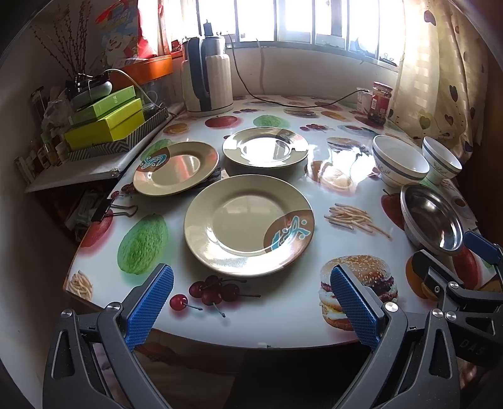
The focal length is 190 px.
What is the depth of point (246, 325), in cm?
14.9
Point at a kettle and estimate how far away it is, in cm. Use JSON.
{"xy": [213, 95], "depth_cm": 45.2}
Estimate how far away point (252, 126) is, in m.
0.413
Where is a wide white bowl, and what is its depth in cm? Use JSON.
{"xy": [397, 169], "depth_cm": 21.4}
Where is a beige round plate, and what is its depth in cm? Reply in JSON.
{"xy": [248, 225], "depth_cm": 22.2}
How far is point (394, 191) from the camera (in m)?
0.257
